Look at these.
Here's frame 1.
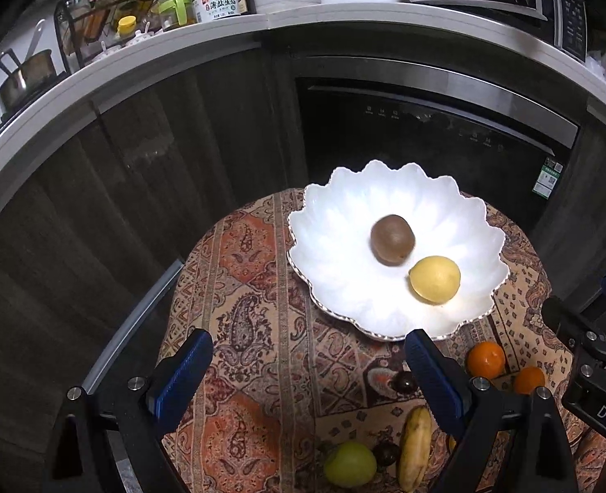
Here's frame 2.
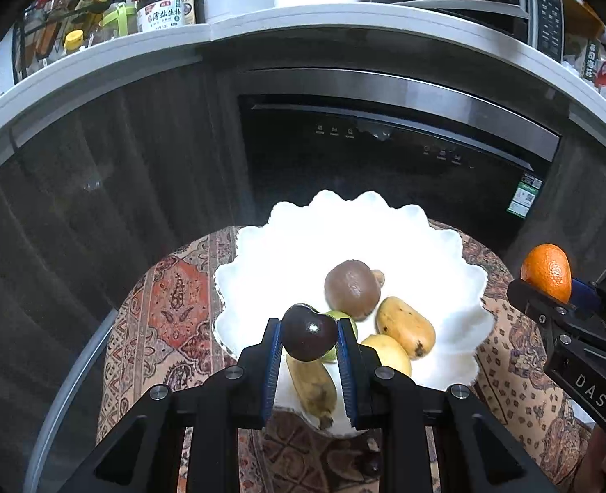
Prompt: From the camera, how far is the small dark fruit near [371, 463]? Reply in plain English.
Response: Depth: 5.8 inches.

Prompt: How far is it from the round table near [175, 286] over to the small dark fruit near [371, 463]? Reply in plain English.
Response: Around 12.4 inches.

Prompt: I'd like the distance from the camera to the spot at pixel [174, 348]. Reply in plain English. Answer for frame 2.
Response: I'd say 9.9 inches.

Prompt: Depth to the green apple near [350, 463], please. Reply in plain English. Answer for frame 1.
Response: I'd say 6.0 inches.

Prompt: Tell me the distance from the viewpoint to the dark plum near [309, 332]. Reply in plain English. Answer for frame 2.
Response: The depth is 4.2 inches.

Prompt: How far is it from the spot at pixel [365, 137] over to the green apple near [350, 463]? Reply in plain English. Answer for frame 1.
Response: 22.2 inches

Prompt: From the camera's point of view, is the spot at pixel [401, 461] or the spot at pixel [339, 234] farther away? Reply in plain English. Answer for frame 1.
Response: The spot at pixel [339, 234] sits farther back.

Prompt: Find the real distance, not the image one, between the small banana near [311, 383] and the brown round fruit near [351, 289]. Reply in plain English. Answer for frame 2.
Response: 4.1 inches

